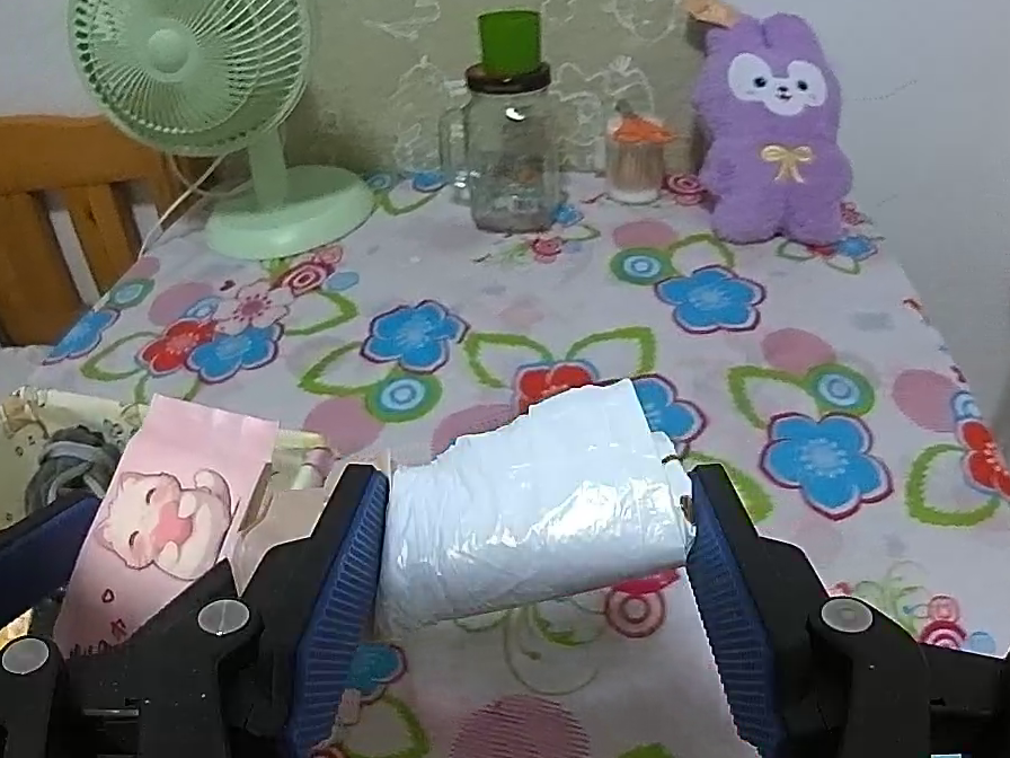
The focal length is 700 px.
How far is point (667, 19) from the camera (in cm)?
62.9
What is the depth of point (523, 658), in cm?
28.4
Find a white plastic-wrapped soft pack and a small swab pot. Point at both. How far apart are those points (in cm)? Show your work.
White plastic-wrapped soft pack: at (539, 508), depth ≈ 11.0 cm
Small swab pot: at (636, 165), depth ≈ 63.1 cm
Difference in the image plane ≈ 18.9 cm
Depth difference = 63.1 - 11.0 = 52.1 cm
Straight-line distance = √(difference in the image plane² + depth difference²) = √(18.9² + 52.1²) = 55.4 cm
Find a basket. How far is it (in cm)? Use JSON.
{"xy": [9, 425], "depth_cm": 28.3}
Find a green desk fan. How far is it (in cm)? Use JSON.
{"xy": [201, 73], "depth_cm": 46.0}
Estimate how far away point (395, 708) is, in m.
0.263
